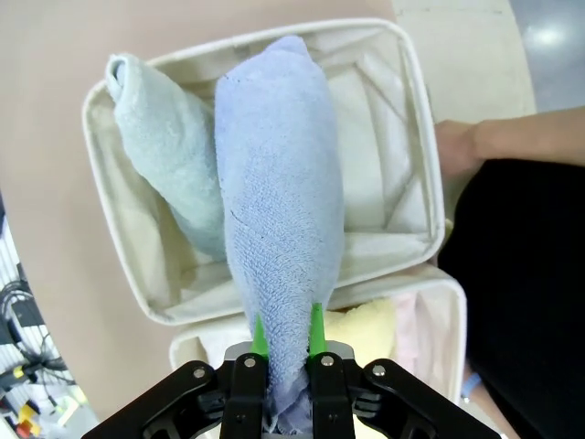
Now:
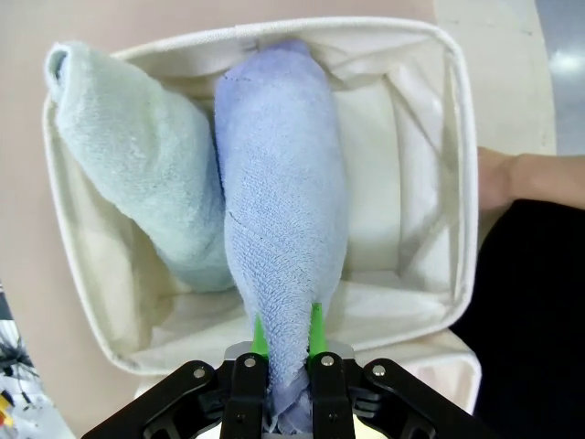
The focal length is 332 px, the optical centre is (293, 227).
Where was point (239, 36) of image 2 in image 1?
[236, 44]
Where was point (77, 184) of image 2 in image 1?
[114, 169]
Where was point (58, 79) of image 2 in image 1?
[116, 79]
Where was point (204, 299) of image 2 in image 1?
[221, 266]
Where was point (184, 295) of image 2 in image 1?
[203, 266]
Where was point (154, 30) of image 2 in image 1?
[157, 44]
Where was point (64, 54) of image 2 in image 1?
[120, 62]
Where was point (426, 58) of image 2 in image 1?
[384, 46]
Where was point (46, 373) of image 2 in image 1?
[74, 365]
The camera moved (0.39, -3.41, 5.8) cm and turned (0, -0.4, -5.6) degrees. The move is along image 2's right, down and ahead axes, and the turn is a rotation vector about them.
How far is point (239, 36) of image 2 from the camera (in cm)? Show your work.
In image 1: (236, 44)
Lens distortion: too large to triangulate
Depth by eye ≈ 17.0 cm
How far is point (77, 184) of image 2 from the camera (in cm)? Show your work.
In image 1: (114, 169)
Lens distortion: too large to triangulate
Depth by eye ≈ 19.2 cm
